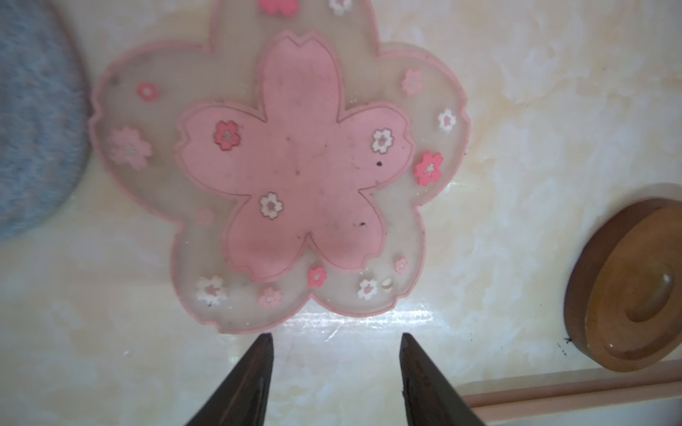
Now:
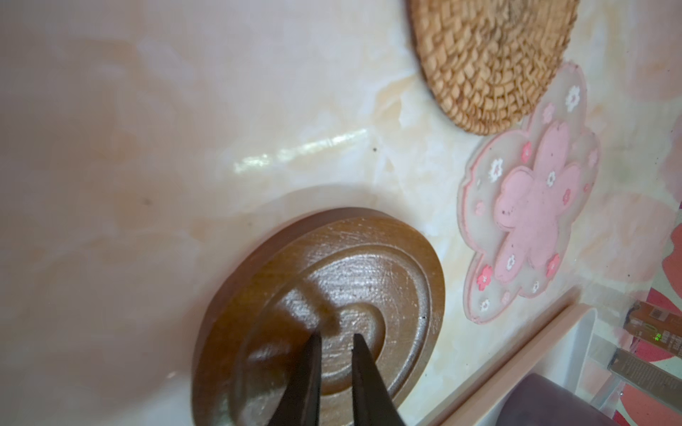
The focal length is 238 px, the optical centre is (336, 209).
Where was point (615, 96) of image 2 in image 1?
out of view
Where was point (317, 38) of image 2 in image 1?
out of view
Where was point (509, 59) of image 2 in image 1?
out of view
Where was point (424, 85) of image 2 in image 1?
out of view
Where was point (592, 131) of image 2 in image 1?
out of view
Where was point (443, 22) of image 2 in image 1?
out of view
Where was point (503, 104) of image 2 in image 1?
out of view
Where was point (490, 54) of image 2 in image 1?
out of view
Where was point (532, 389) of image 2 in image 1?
out of view
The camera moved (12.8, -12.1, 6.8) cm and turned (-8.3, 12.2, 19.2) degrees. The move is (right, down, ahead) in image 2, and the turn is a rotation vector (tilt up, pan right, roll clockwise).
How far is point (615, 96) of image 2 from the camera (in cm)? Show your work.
Same point in image 1: out of view, so can't triangulate
Depth by eye ≈ 17.4 cm
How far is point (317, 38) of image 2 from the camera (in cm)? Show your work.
Same point in image 1: out of view, so can't triangulate
Depth by eye ≈ 7.2 cm
